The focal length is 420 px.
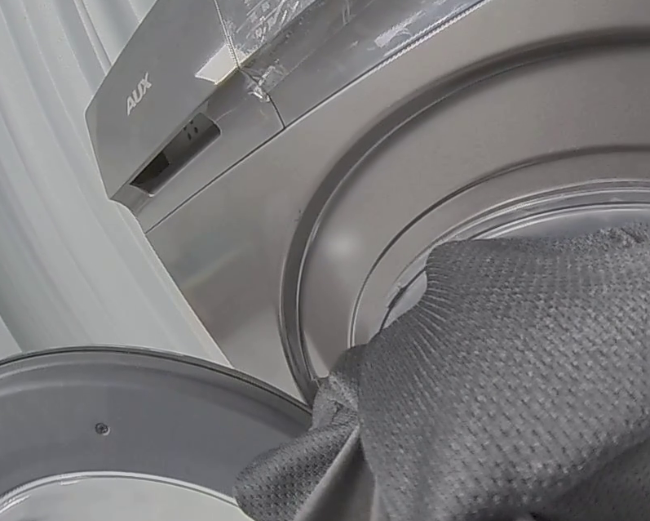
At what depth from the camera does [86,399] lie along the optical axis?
284mm

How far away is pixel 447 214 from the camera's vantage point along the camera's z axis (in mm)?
216

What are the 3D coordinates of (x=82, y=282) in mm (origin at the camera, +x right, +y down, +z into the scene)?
(-971, 111, 1642)

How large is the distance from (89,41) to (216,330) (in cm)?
110.4

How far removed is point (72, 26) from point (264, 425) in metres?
1.313

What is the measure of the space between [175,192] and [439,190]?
8.03 inches

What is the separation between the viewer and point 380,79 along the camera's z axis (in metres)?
0.184

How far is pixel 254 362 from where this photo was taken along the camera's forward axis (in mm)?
388

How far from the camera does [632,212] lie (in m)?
0.154

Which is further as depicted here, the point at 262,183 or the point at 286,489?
the point at 262,183

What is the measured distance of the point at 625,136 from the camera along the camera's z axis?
5.75 inches

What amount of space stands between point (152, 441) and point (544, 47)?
33.9 cm

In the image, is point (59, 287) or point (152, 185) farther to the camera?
point (59, 287)

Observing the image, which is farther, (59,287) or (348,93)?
(59,287)

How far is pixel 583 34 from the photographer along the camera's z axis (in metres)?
0.128

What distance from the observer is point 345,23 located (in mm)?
177

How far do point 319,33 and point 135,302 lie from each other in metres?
1.470

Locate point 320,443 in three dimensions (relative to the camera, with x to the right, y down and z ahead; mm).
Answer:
(-2, 44, 100)

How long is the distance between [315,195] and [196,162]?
9.7 cm

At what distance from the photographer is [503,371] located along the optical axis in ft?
0.211

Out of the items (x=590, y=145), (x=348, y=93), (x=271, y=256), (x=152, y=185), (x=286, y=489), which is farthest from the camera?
(x=152, y=185)

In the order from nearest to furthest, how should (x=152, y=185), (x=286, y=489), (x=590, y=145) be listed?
(x=286, y=489), (x=590, y=145), (x=152, y=185)

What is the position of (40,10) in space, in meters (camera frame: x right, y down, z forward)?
(-0.979, -0.766, 1.145)
